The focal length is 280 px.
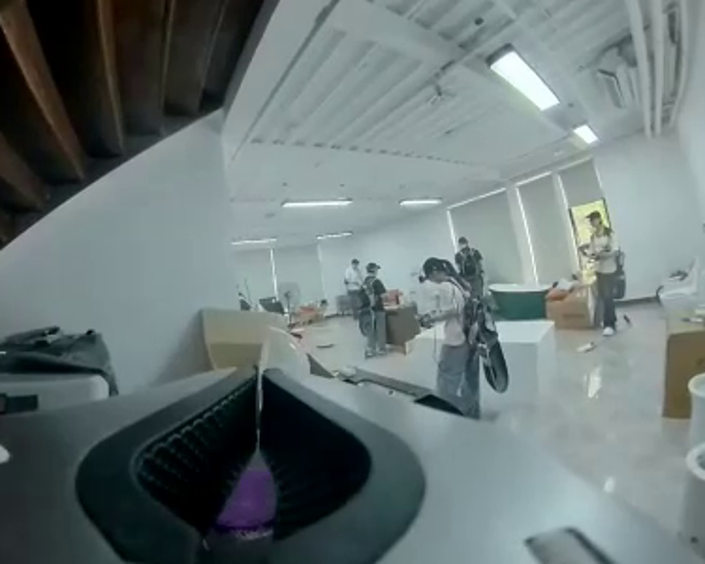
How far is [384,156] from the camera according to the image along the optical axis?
3.41 m

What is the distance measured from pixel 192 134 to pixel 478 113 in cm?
278.6

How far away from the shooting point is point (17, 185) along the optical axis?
0.61 meters

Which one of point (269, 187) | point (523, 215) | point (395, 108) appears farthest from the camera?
point (523, 215)

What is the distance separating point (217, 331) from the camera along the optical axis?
4.966ft

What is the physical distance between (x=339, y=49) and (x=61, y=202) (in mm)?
1949

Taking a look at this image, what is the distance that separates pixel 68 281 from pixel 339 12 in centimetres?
195.7

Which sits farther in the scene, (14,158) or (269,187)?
(269,187)

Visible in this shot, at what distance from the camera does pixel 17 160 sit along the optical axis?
0.57 m

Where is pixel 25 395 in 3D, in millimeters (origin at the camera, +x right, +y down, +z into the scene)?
(-188, 84, 99)

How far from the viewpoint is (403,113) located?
245.8cm

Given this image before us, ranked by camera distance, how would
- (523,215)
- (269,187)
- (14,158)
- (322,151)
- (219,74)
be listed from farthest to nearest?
(523,215), (269,187), (322,151), (219,74), (14,158)

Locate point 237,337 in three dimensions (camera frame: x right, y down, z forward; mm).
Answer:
(-648, 342, 1574)

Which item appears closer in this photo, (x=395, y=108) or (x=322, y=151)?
(x=395, y=108)

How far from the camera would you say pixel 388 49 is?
61.48 inches

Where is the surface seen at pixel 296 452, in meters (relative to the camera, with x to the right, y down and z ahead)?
(-0.016, 0.058, 0.090)

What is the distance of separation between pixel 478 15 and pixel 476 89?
36.10 inches

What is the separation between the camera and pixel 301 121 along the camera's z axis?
2.23 metres

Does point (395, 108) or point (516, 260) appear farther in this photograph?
point (516, 260)

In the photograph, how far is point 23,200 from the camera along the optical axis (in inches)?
28.36

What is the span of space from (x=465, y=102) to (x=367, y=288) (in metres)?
3.17

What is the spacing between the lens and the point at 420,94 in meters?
1.95

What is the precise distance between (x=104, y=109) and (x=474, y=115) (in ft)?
10.63
